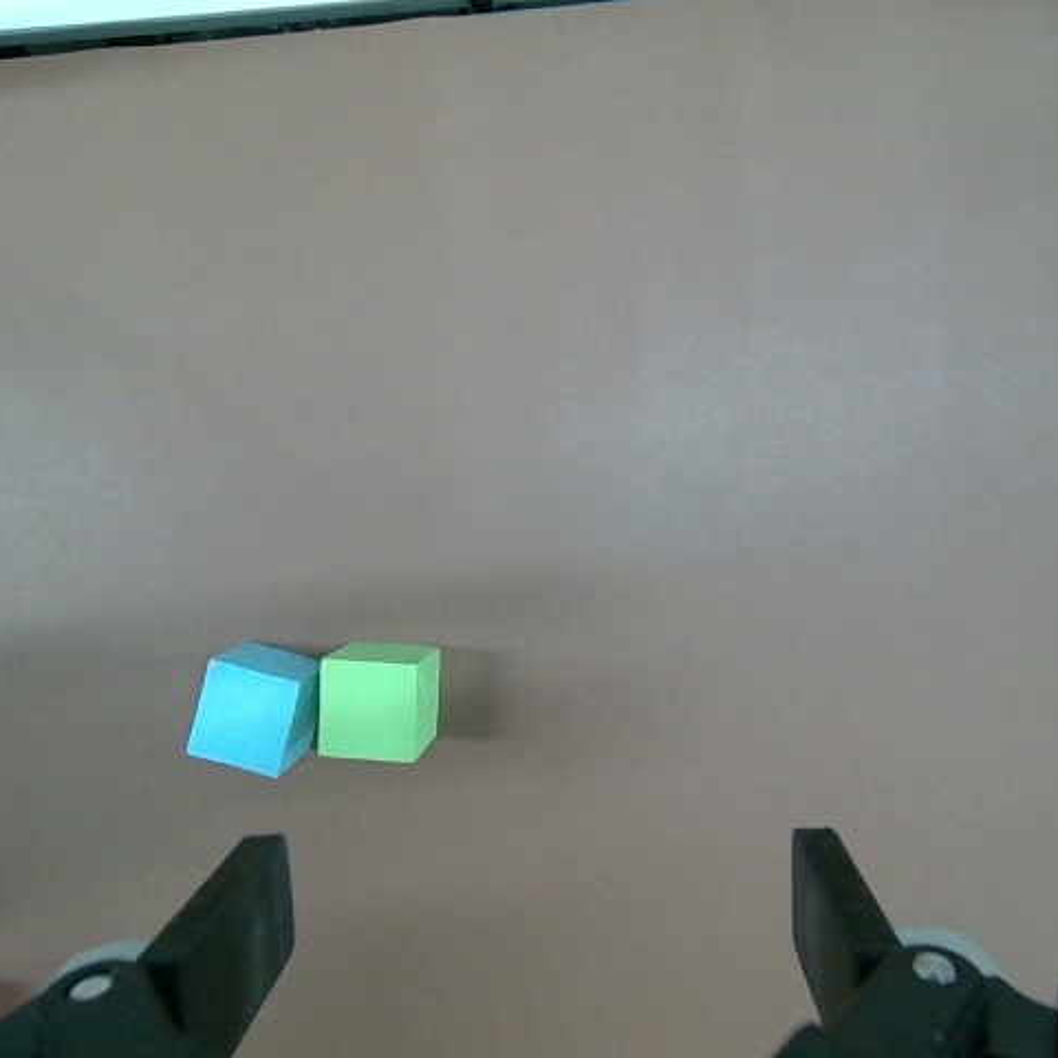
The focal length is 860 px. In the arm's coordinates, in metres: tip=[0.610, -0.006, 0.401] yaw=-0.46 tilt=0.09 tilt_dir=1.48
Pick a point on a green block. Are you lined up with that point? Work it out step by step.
Green block: at (378, 684)
Spot straight below the gripper: (598, 602)
Gap right in the picture ~ -0.132 m
Gap up in the picture ~ -0.041 m
Picture right, in the arm's axes = (cos(yaw), sin(yaw)) = (cos(-0.46), sin(-0.46)) = (0.896, -0.444)
Picture up, in the arm's axes = (-sin(yaw), cos(yaw)) = (0.444, 0.896)
Move = gap right * picture right + gap up * picture up = -0.132 * (0.896, -0.444) + (-0.041) * (0.444, 0.896) = (-0.136, 0.022) m
Goal = tip + move = (0.610, -0.006) + (-0.136, 0.022) = (0.474, 0.016) m
Length of the move = sqrt((-0.136)**2 + 0.022**2) = 0.138 m
Lined up (within 0.02 m)? 0.138 >= 0.02, so no
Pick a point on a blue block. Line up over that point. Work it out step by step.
Blue block: at (254, 721)
Spot straight below the gripper: (598, 602)
Gap right in the picture ~ -0.208 m
Gap up in the picture ~ -0.064 m
Picture right, in the arm's axes = (cos(yaw), sin(yaw)) = (cos(-0.46), sin(-0.46)) = (0.896, -0.444)
Picture up, in the arm's axes = (-sin(yaw), cos(yaw)) = (0.444, 0.896)
Move = gap right * picture right + gap up * picture up = -0.208 * (0.896, -0.444) + (-0.064) * (0.444, 0.896) = (-0.215, 0.035) m
Goal = tip + move = (0.610, -0.006) + (-0.215, 0.035) = (0.395, 0.029) m
Length of the move = sqrt((-0.215)**2 + 0.035**2) = 0.218 m
Lined up to begin with (within 0.02 m)? 0.218 >= 0.02, so no
